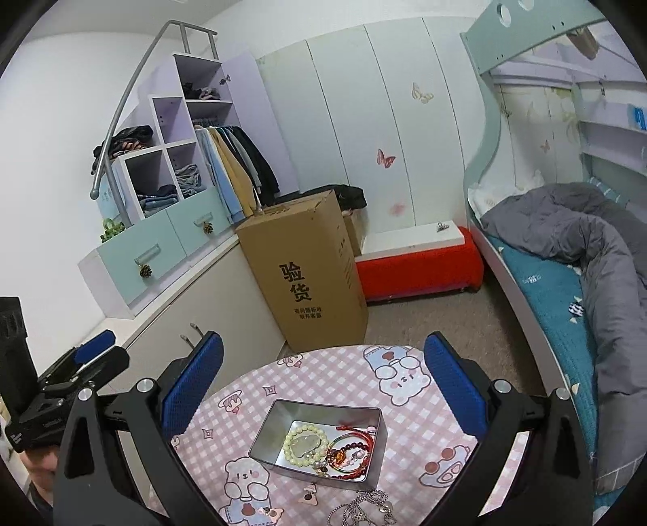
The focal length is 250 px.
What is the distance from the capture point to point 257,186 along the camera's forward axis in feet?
4.635

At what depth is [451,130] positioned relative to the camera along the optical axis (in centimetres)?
125.5

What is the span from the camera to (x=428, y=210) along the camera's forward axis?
5.087 feet

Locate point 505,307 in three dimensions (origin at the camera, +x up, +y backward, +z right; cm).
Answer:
(-25.8, -116.8, 107.7)

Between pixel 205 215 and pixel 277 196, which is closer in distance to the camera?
pixel 205 215

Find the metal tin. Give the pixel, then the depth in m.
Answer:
[378,429], 0.217 m

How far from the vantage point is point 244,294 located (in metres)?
1.174

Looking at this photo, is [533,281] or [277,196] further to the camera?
[277,196]

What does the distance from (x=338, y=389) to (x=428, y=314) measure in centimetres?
120.3

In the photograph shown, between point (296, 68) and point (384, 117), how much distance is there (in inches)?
26.67

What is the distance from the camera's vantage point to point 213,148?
1.131 meters

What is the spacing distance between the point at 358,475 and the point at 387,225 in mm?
1603

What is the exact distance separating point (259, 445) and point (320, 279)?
0.936 metres

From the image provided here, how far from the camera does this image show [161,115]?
1007 mm

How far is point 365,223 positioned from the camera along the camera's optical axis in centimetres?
171.2

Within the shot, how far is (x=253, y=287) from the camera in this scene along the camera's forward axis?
125.0 centimetres

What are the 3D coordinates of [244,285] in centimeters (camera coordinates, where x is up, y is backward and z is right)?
(-10.8, -118.2, -38.5)

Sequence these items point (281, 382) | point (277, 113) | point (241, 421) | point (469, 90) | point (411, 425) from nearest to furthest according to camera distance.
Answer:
point (411, 425) < point (241, 421) < point (281, 382) < point (469, 90) < point (277, 113)
